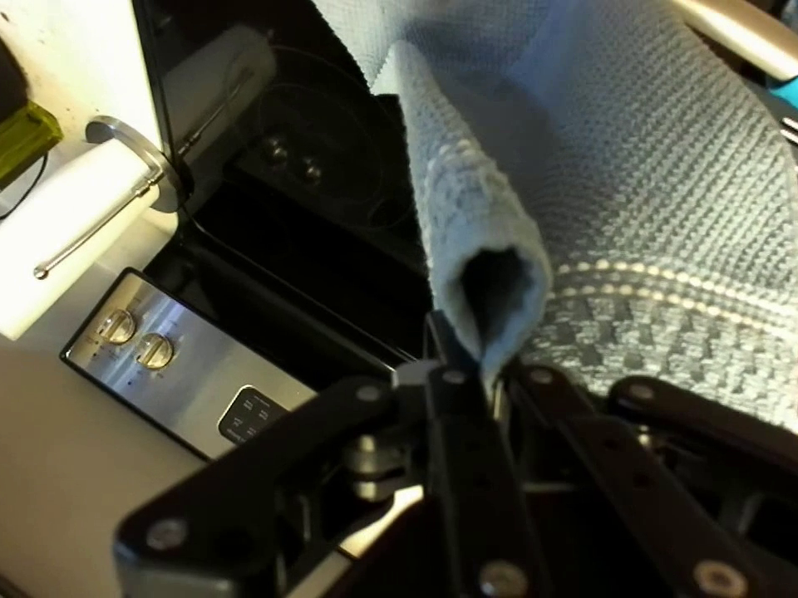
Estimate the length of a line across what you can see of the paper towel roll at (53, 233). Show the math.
Actual size ≈ 11.3 cm
Opposite edges: (23, 203), (87, 267)
Apparent size = sqrt((87 - 23)^2 + (267 - 203)^2) = 91 px
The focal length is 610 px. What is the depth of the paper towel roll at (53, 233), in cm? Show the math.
Distance from the camera = focal length * actual size / apparent size = 610 * 11.3 / 91 = 75.7 cm
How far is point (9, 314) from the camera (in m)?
0.753
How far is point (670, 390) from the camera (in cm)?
12.1
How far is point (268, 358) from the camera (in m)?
0.865
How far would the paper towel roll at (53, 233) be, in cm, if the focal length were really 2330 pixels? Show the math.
Distance from the camera = focal length * actual size / apparent size = 2330 * 11.3 / 91 = 289.3 cm
